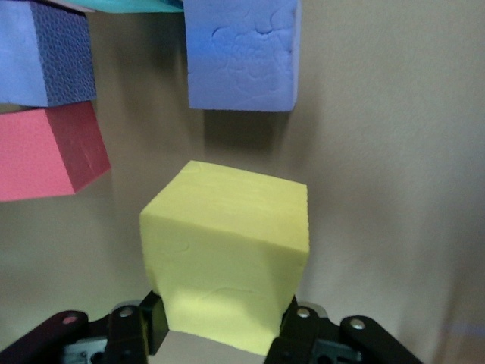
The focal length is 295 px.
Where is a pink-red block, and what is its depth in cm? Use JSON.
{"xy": [41, 151], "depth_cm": 19.5}
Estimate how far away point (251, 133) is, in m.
0.223
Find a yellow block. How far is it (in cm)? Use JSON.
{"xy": [228, 255], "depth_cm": 10.5}
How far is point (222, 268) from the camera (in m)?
0.108
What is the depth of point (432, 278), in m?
0.235
